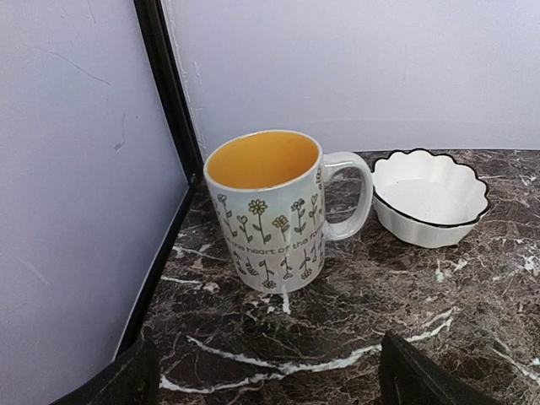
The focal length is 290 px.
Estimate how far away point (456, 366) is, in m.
0.163
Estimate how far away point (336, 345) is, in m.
0.203
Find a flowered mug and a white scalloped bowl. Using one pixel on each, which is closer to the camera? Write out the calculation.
Flowered mug: at (267, 176), depth ≈ 25.0 cm
White scalloped bowl: at (430, 198), depth ≈ 30.2 cm
Depths: 25.0 < 30.2
Answer: flowered mug
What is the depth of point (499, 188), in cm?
30.5
